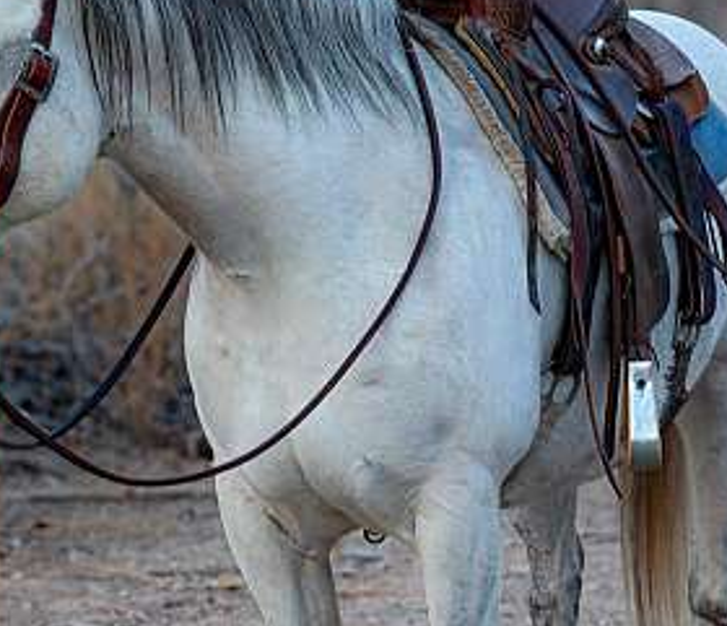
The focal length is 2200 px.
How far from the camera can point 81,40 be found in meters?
3.34

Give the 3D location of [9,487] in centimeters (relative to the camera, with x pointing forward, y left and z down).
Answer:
(804, 130, 64)

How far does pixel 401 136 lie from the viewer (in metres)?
3.62

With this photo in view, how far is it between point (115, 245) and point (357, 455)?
5.56 meters

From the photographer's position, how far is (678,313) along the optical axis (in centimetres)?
428

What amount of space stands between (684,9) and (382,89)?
55.5 feet

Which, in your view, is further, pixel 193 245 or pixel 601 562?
pixel 601 562

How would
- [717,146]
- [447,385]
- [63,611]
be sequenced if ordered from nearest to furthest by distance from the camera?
[447,385] < [717,146] < [63,611]

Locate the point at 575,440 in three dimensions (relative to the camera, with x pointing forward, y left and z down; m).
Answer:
(4.03, -0.39, 0.23)

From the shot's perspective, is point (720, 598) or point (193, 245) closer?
point (193, 245)

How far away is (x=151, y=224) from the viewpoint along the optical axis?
8.80m

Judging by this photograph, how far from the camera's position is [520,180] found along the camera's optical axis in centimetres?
375

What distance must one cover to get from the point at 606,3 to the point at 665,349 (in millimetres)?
682

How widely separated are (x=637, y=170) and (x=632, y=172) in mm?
33

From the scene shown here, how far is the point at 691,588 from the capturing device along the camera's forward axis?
4.67m

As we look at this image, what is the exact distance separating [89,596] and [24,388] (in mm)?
1963

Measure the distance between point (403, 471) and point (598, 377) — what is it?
2.32 ft

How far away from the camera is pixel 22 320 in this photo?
8634mm

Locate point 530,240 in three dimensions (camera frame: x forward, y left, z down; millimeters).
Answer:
(3690, -280, -121)

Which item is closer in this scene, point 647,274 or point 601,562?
point 647,274

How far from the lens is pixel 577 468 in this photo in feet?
13.5

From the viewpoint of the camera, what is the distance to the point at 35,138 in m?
3.26

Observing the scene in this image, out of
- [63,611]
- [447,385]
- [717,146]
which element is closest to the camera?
[447,385]
